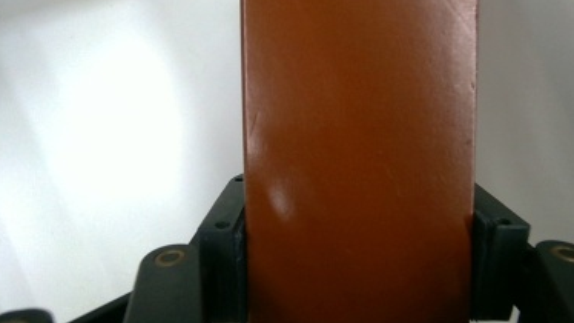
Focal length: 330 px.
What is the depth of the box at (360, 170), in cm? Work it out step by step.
Real size ≈ 4.8 cm
Opposite edges: (244, 170), (473, 170)
Size in pixels = 473 − 244 = 229 px
Depth = focal length × real size ÷ size in pixels = 330 × 4.8 ÷ 229 = 6.9 cm
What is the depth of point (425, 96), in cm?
6.8
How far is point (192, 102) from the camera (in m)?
0.139
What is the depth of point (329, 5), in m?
0.066
